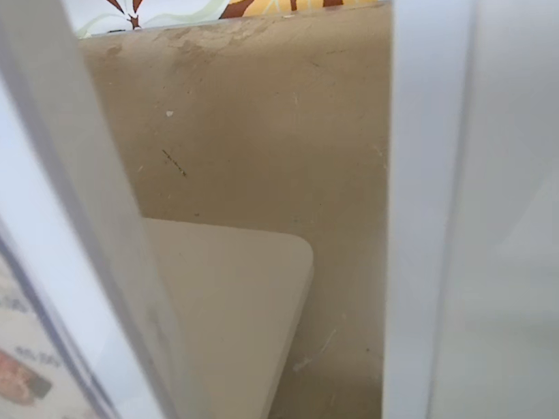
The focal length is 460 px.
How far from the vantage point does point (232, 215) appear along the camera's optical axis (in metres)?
0.23

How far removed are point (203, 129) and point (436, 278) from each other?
0.22 m

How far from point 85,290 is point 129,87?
299 millimetres

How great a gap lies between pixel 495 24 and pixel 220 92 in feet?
0.83

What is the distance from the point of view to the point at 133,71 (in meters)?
0.34

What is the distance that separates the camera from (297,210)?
0.751 ft

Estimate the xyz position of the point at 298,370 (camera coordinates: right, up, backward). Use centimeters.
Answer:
(0.6, -5.9, -17.7)

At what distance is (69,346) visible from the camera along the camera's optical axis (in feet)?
0.23

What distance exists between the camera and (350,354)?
0.18 m

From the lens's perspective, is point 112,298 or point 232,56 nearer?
point 112,298

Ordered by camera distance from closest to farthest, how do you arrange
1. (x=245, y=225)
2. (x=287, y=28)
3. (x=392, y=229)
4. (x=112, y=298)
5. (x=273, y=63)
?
(x=112, y=298)
(x=392, y=229)
(x=245, y=225)
(x=273, y=63)
(x=287, y=28)

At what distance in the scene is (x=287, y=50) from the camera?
0.32 metres

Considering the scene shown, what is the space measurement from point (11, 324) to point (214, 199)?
17.5cm

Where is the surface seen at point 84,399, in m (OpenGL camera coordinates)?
(-0.037, -0.033, -0.079)

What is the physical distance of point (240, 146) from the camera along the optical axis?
26.8 centimetres

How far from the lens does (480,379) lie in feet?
0.34

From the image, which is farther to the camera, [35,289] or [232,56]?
[232,56]

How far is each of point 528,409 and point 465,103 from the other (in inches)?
2.85

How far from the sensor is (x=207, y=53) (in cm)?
33.7

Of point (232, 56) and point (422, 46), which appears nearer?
point (422, 46)

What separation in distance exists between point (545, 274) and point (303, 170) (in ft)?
0.54

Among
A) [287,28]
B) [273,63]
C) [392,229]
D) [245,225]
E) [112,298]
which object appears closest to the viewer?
[112,298]

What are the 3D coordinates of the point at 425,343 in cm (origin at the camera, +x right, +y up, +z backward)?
(3.0, -2.7, -10.0)
